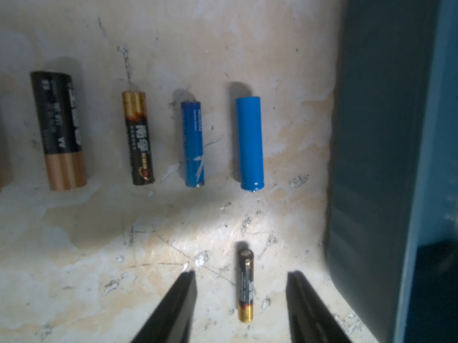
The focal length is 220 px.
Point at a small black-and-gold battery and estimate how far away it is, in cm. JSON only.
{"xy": [244, 286], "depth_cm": 13.4}
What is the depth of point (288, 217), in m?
0.15
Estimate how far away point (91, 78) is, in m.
0.10
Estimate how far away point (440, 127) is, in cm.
16.7
